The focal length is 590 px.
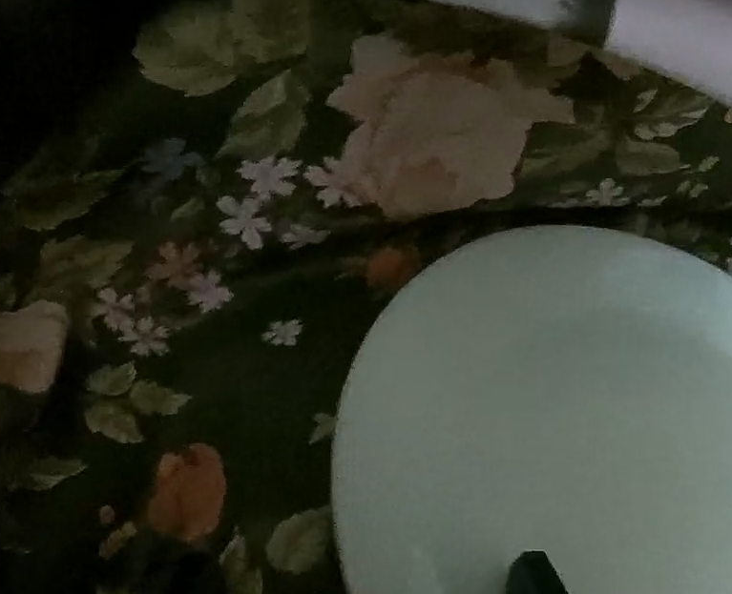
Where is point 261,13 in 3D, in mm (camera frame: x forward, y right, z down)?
(118, -22, -64)

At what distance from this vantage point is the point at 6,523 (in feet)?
0.32

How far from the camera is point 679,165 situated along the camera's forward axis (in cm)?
16.0

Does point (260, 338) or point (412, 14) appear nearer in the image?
point (412, 14)

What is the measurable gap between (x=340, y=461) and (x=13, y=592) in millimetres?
75

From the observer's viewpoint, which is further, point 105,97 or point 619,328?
point 619,328

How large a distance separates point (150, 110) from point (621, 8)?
10.1 centimetres

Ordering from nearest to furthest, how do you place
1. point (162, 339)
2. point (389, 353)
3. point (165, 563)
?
point (165, 563) → point (389, 353) → point (162, 339)

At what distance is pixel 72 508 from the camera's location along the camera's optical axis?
0.375 ft

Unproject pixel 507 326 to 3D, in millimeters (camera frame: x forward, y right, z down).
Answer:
(152, 37, 7)

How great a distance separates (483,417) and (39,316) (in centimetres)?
11.0

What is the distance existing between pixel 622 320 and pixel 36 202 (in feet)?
0.55

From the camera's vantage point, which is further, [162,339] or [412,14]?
[162,339]

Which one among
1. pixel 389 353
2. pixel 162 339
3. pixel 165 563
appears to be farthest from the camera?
pixel 162 339

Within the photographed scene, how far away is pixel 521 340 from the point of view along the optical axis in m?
0.15

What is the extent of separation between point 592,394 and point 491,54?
0.298 ft

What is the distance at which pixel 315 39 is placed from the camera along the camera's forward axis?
0.410ft

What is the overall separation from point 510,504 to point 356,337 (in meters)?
0.06

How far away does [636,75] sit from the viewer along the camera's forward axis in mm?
138

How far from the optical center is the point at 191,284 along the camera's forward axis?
16.1 cm

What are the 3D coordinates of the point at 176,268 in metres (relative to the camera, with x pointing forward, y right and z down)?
(0.158, -0.052, -0.009)

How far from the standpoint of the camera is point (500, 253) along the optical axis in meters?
0.16

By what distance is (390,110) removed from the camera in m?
0.14
